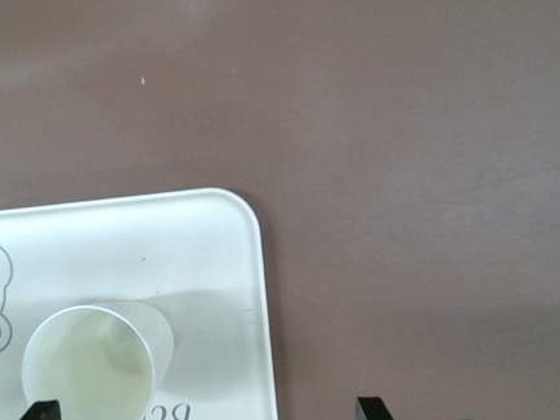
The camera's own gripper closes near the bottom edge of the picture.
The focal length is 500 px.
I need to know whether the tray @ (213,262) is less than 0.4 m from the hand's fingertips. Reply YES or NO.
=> YES
